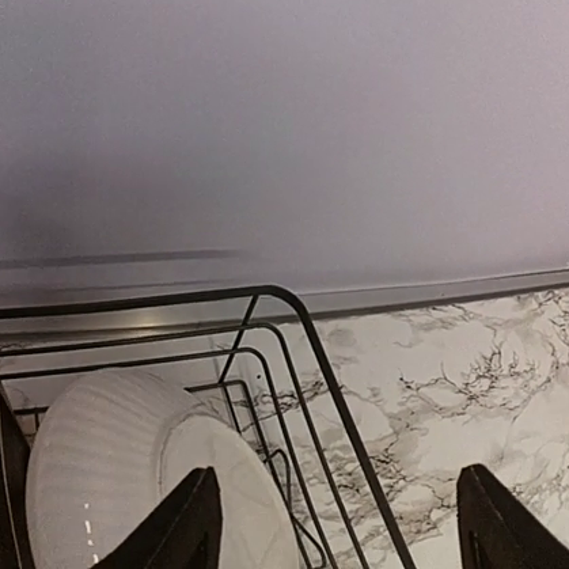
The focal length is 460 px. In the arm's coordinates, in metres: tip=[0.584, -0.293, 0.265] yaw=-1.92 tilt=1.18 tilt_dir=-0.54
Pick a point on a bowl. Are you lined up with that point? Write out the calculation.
Bowl: pixel (116, 454)
Spot straight below the gripper: (230, 537)
Offset right in the image: about -0.056 m
Offset up in the image: about 0.025 m
Image right, in the arm's axes = (cos(yaw), sin(yaw)) = (cos(-1.92), sin(-1.92)) = (-0.342, -0.940)
Image up, in the arm's axes = (-sin(yaw), cos(yaw)) = (0.940, -0.342)
Move = offset right * image right + offset up * image up = -0.056 * (-0.342, -0.940) + 0.025 * (0.940, -0.342) = (0.043, 0.044) m
Goal = tip + move = (0.584, -0.293) + (0.043, 0.044) = (0.627, -0.249) m
Distance to move = sqrt(0.043^2 + 0.044^2) = 0.062 m
Lined up (within 0.02 m)? 0.062 >= 0.02, so no
